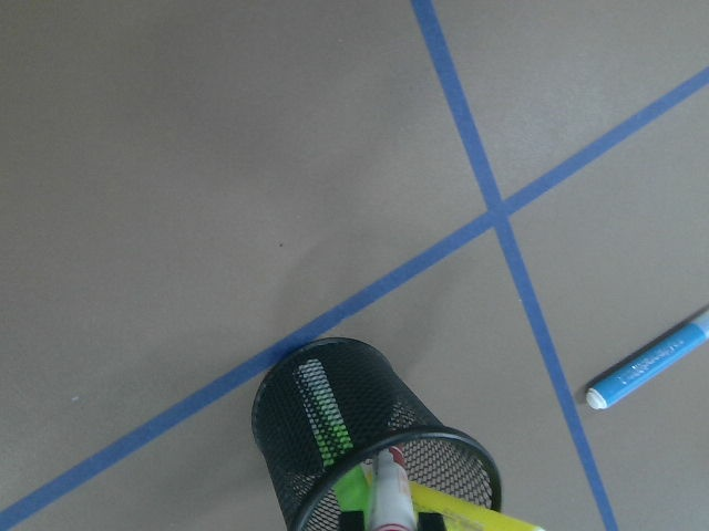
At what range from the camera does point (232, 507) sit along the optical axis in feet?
0.907

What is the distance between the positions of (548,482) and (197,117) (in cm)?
32.9

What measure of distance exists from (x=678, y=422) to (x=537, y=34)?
315 mm

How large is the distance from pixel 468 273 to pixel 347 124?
0.356 ft

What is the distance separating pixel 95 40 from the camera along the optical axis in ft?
0.655

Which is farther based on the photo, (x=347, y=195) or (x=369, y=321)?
(x=369, y=321)

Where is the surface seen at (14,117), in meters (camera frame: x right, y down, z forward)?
(-0.131, -0.058, 0.197)

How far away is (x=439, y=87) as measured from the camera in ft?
0.835

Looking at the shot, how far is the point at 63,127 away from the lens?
0.204 metres

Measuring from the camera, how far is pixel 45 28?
7.60 inches

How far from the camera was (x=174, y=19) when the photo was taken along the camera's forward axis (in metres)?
0.207

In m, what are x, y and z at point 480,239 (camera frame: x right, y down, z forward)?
(0.070, -0.016, 0.287)

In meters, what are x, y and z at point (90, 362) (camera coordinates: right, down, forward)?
(-0.119, 0.043, 0.231)

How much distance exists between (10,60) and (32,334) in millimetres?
111

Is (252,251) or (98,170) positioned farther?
(252,251)

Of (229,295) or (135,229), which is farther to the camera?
(229,295)

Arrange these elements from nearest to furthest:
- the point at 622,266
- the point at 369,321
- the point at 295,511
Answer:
the point at 295,511 → the point at 369,321 → the point at 622,266

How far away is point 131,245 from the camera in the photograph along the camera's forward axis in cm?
22.4

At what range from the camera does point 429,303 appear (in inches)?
11.26

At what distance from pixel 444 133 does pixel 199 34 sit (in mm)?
124

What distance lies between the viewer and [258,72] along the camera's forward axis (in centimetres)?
22.3

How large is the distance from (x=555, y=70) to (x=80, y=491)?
32.1 cm

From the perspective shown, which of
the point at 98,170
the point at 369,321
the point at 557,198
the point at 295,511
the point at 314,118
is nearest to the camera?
the point at 295,511
